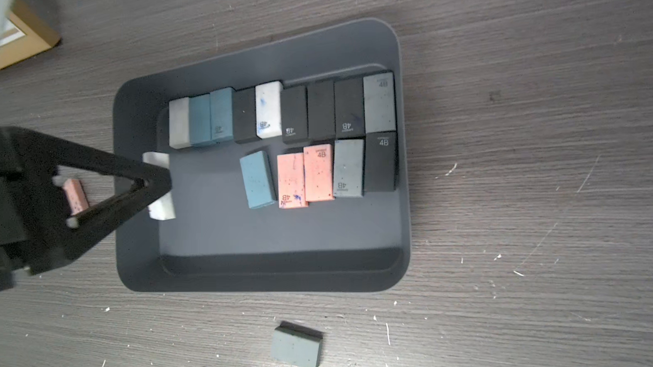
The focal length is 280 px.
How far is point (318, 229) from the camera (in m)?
0.253
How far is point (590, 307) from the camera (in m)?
0.197
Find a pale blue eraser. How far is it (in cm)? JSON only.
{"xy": [200, 102], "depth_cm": 27.5}
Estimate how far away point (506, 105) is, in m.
0.215
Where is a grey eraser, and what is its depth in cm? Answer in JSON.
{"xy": [294, 346], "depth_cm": 24.9}
